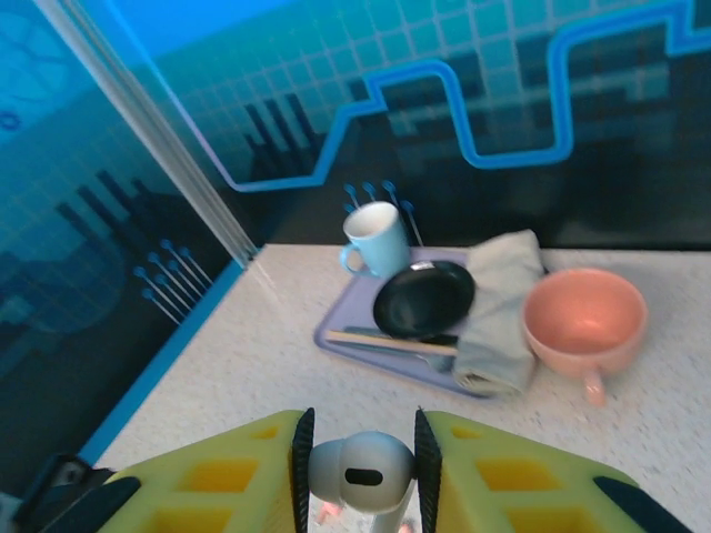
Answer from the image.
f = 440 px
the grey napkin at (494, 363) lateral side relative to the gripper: right
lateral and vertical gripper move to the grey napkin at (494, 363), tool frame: 145 mm to the right and 224 mm down
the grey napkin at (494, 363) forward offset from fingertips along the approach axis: 307 mm
